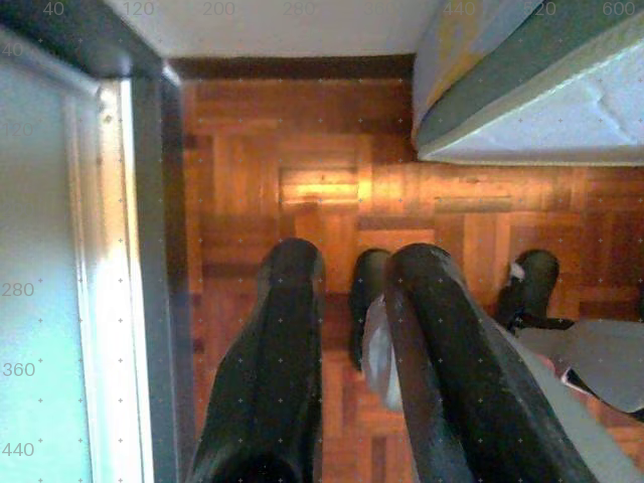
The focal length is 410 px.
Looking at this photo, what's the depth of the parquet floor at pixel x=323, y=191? 65.6 centimeters.
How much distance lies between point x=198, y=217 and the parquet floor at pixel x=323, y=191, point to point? 20.5 centimeters.
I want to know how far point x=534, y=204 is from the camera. 66.1 centimeters.
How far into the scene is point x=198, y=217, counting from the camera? 65.8 centimeters.
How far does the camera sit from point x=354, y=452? 70.4 centimeters.
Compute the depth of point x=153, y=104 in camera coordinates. 55.6 centimeters.
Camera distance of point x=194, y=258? 66.2 centimeters.
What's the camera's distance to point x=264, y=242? 66.5 centimeters.
